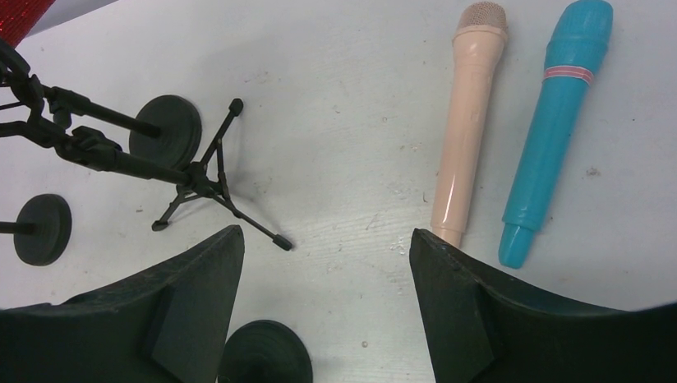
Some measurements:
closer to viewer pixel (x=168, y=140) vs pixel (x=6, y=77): pixel (x=6, y=77)
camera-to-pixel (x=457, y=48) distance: 34 centimeters
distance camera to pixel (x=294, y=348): 37 centimeters
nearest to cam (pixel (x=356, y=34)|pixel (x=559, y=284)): pixel (x=559, y=284)
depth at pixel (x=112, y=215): 50 centimeters
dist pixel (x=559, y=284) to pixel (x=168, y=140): 46 centimeters
